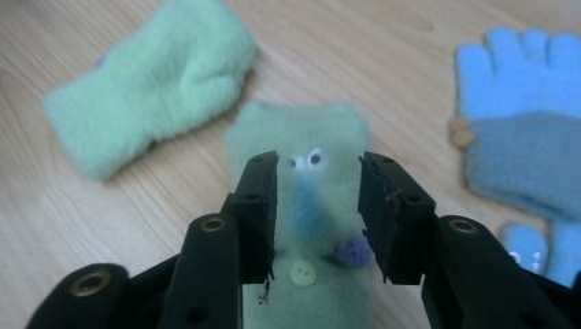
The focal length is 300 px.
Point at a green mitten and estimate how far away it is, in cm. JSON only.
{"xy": [166, 80], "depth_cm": 15.3}
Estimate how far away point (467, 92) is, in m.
0.177
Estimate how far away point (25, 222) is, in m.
0.144
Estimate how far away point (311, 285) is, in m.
0.104
